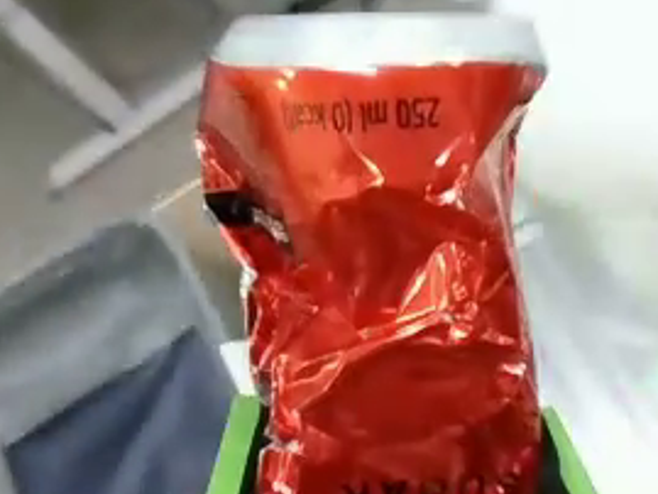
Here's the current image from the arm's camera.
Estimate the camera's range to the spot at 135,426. Depth: 60.4cm.
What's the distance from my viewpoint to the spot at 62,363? Somewhere near 63.7cm.
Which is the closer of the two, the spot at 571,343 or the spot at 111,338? It's the spot at 571,343.
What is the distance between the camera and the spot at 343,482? Around 11.8cm.
